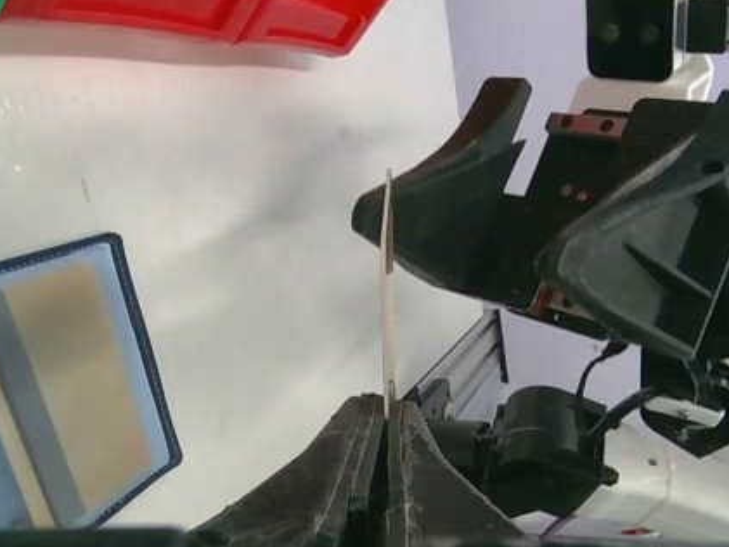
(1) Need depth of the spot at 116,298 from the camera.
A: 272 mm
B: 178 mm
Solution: A
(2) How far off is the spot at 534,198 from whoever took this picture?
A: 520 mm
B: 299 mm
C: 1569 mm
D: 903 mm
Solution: B
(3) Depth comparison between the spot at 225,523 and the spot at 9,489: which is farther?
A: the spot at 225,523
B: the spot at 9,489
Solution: B
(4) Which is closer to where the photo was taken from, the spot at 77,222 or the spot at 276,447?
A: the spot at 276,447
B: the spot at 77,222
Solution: B
